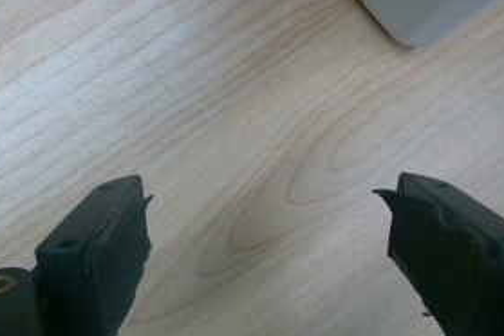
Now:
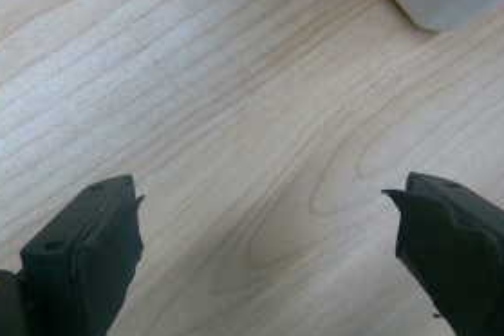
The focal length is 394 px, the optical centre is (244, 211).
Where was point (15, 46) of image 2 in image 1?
[19, 48]
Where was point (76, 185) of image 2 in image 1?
[74, 175]
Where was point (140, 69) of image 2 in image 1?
[132, 70]
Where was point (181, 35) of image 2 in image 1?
[171, 39]
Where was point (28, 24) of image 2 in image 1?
[30, 28]
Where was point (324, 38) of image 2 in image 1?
[301, 44]
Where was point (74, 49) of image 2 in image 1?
[73, 52]
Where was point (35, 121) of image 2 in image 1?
[36, 117]
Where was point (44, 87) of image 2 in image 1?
[45, 86]
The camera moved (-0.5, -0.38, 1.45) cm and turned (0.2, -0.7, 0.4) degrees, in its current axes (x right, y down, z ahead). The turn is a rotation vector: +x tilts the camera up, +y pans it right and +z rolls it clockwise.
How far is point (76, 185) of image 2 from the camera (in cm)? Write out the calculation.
Match in image 1: (74, 175)
Lens distortion: small
Without the rotation = (74, 175) rotated by (-0.2, 0.7, -0.4) degrees = (79, 178)
Disparity in y = 178 - 185 = -7 px, too small to triangulate
Depth ≈ 13.9 cm
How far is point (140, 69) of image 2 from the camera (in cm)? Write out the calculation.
Match in image 1: (132, 70)
Lens distortion: small
Without the rotation = (132, 70) rotated by (-0.2, 0.7, -0.4) degrees = (136, 73)
Disparity in x = 136 - 140 = -4 px, too small to triangulate
Depth ≈ 14.1 cm
